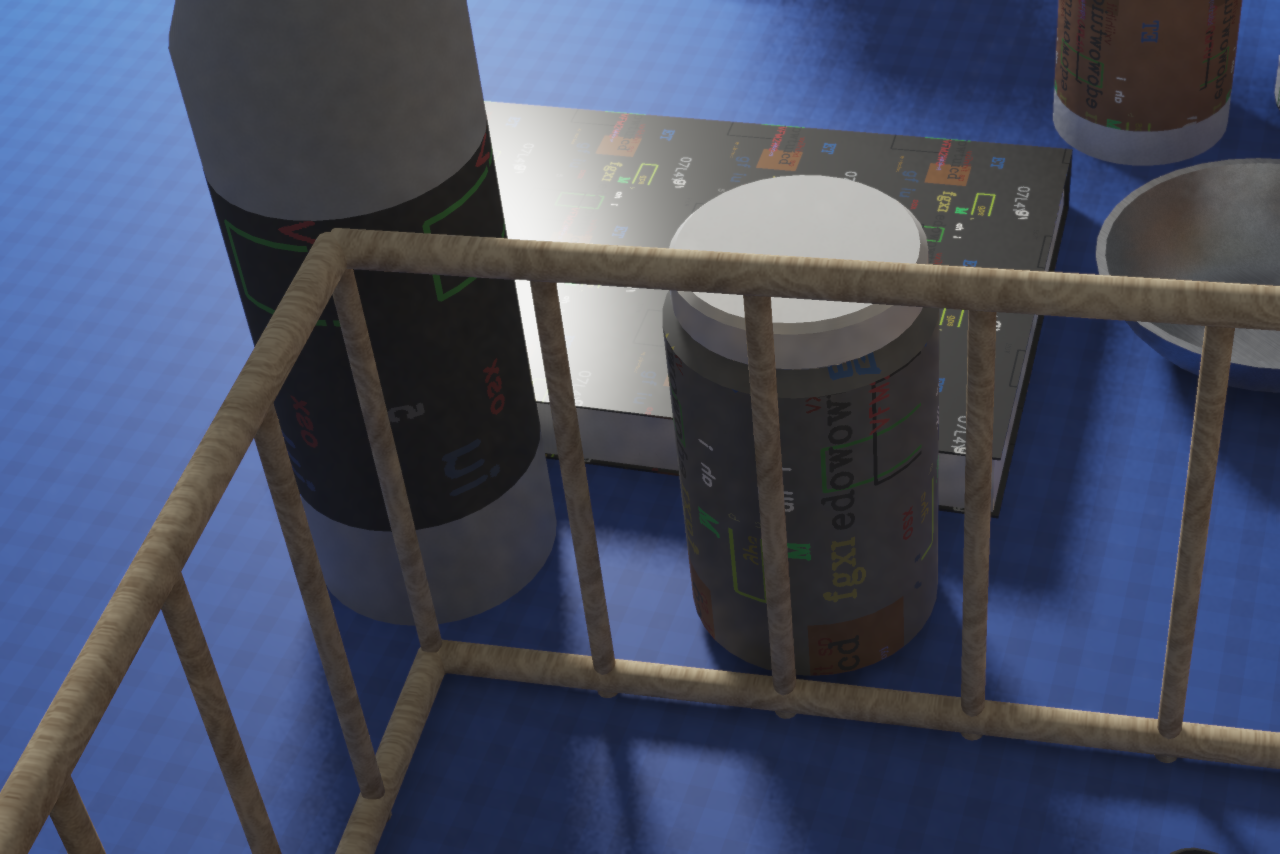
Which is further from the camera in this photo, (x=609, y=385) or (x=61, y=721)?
(x=609, y=385)

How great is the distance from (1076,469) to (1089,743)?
11.5 cm

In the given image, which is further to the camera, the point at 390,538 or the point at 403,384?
the point at 390,538

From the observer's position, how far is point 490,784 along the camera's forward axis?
550 mm

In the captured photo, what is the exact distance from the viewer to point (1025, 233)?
672 millimetres

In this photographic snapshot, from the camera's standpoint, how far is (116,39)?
0.882 meters

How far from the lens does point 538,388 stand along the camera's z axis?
2.086 feet

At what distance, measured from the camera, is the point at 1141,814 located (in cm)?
52.2

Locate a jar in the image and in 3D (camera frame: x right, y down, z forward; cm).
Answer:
[828,431], at (4.7, 0.1, 49.9)

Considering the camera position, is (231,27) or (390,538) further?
(390,538)

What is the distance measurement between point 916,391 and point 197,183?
384 mm

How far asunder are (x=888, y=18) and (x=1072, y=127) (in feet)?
0.394

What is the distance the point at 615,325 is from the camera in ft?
2.153

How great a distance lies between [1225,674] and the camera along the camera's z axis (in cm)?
55.4

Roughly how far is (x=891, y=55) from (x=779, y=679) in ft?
1.150

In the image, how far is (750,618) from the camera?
55.3 centimetres

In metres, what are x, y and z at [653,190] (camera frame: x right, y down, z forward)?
(0.005, -0.085, 0.712)

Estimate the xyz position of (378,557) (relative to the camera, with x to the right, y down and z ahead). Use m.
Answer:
(-0.076, 0.038, 0.580)
